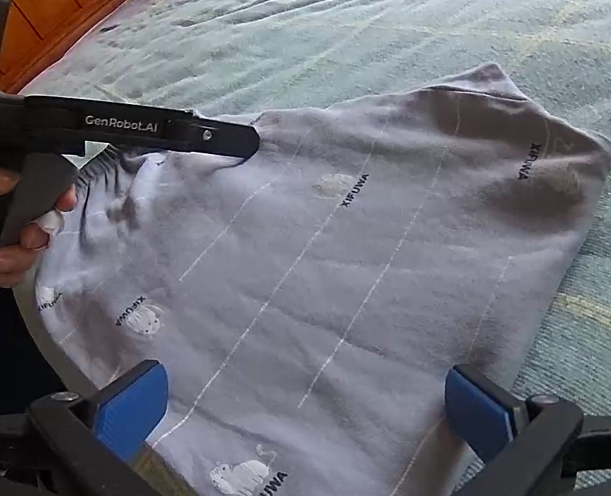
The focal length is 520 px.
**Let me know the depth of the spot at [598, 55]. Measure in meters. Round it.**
Approx. 0.23 m

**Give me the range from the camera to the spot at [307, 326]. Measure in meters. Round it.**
Approx. 0.20 m

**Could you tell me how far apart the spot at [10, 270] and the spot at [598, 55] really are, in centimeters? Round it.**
Approx. 34 cm

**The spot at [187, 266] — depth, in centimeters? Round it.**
Approx. 24 cm

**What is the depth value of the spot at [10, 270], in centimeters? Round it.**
Approx. 25 cm

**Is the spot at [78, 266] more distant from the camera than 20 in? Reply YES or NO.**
NO

